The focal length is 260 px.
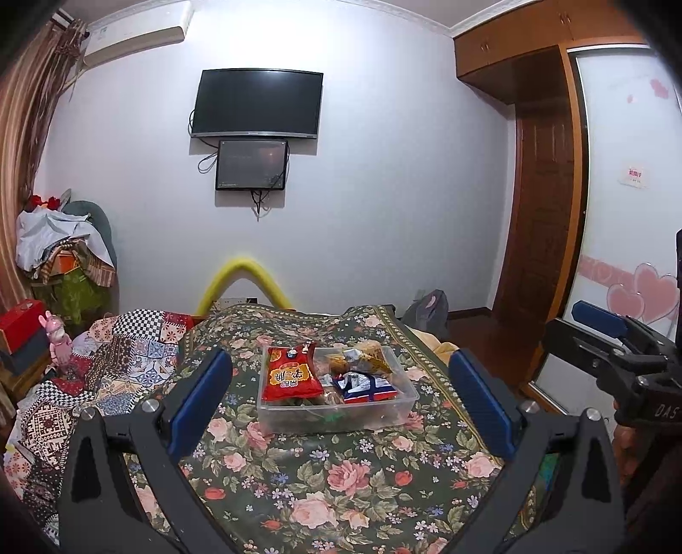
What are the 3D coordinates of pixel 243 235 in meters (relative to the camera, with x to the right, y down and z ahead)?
(-0.584, -0.239, 1.447)

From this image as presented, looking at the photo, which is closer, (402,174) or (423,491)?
(423,491)

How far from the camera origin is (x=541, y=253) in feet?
5.293

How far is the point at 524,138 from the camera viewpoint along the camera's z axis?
5.322 feet

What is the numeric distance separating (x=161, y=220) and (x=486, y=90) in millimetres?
2605

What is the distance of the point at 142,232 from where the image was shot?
123.2 cm

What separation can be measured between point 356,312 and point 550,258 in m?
1.689

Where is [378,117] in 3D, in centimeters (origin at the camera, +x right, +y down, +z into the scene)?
(23.0, -101.2, 144.9)

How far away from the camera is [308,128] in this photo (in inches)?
51.23

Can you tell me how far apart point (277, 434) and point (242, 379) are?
151 millimetres

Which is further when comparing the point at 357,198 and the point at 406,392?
the point at 357,198

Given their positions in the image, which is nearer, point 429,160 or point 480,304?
point 429,160

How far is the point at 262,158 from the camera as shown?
127.4 centimetres

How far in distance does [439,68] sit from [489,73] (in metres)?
0.394

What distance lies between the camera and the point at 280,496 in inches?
9.62

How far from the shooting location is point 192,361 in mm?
527

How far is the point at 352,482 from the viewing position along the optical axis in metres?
0.276
